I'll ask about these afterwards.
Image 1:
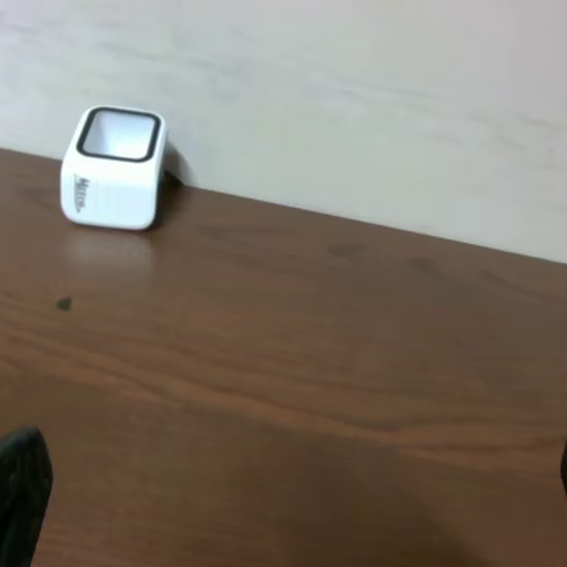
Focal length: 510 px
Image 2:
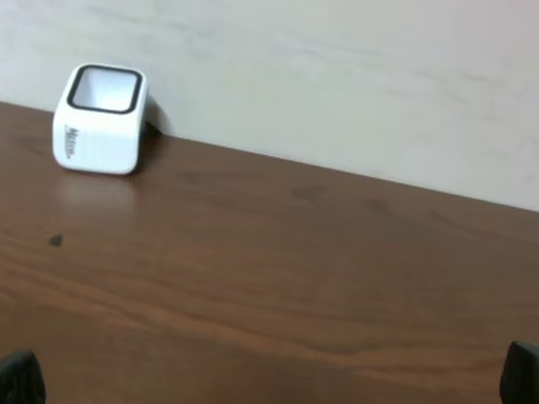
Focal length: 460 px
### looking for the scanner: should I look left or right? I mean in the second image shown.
left

